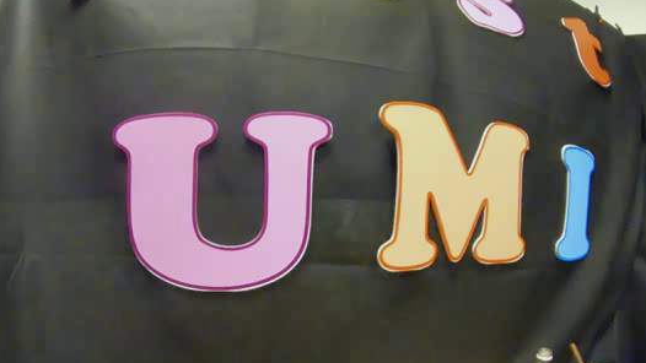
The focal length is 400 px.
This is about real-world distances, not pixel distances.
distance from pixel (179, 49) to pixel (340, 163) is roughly 12 inches
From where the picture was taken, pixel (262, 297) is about 21 inches away.
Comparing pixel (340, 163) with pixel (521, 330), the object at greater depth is pixel (521, 330).
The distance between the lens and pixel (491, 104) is 27 inches.
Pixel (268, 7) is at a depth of 24 inches.
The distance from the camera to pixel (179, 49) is 22 inches.
